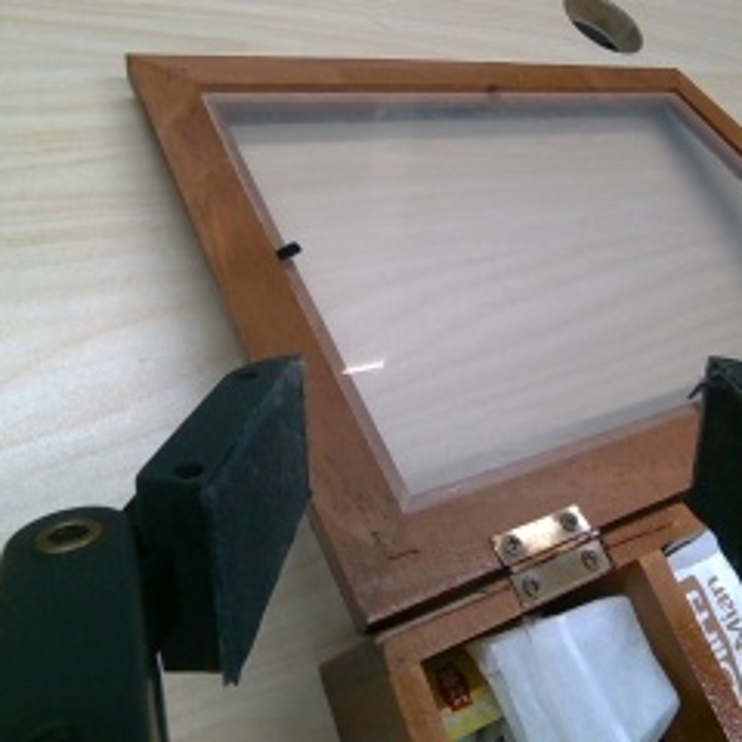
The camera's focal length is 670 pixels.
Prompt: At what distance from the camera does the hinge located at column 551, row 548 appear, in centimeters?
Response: 14.3 cm.

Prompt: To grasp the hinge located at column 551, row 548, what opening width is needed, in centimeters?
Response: 1.5 cm.

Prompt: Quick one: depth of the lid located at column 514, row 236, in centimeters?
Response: 25.9 cm.

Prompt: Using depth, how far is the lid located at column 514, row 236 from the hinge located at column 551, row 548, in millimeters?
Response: 147 mm.

